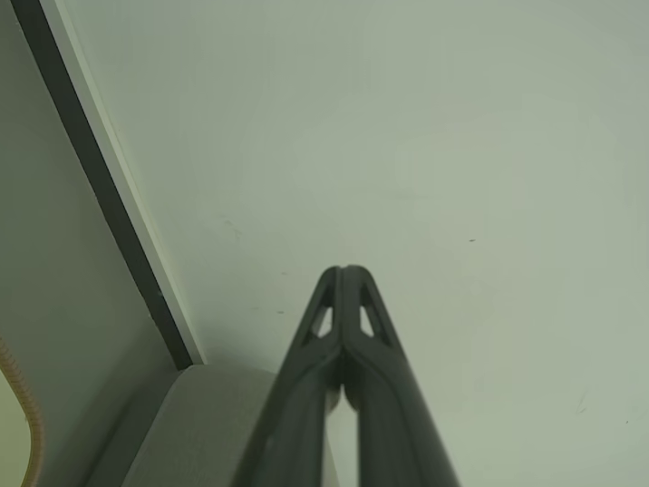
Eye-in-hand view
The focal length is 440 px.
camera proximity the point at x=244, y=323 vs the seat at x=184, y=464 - The seat at x=184, y=464
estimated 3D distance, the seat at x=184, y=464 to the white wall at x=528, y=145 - 66 cm
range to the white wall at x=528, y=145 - 60 cm
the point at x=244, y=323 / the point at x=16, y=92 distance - 49 cm
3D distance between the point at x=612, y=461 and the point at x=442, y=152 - 77 cm
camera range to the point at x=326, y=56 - 57 cm
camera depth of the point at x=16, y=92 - 60 cm
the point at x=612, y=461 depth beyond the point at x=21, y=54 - 26 cm
